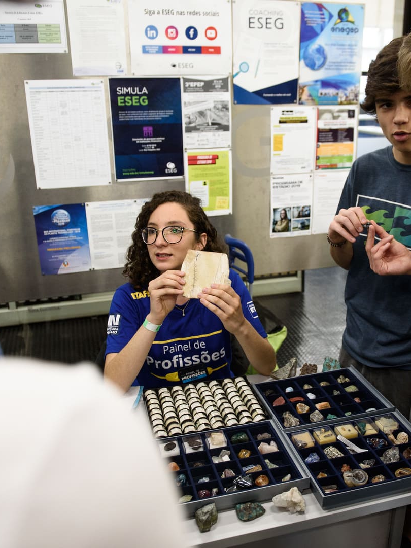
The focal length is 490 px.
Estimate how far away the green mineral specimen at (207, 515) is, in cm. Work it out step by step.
Opposite edges: (206, 504), (206, 532)
Actual size ≈ 7.1 cm
Size in the image = 532 - 504 = 28 px
Depth = focal length · actual size / size in the image = 490 · 7.1 / 28 = 124.2 cm
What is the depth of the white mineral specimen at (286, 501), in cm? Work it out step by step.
Opposite edges: (272, 500), (304, 500)
Actual size ≈ 8.7 cm
Size in the image = 304 - 272 = 32 px
Depth = focal length · actual size / size in the image = 490 · 8.7 / 32 = 133.2 cm
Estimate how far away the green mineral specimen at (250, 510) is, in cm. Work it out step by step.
Opposite edges: (236, 514), (264, 508)
Actual size ≈ 7.7 cm
Size in the image = √((264 - 236)² + (514 - 508)²) = 29 px
Depth = focal length · actual size / size in the image = 490 · 7.7 / 29 = 130.1 cm
